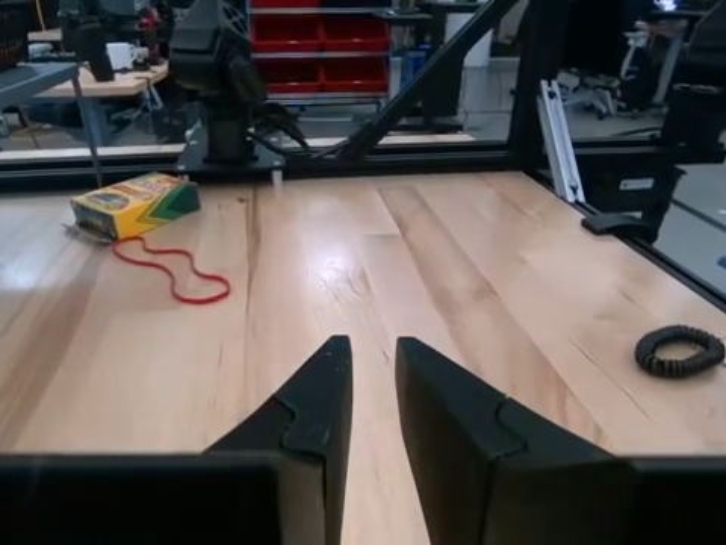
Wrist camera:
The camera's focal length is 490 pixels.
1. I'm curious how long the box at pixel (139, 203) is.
About 120 millimeters.
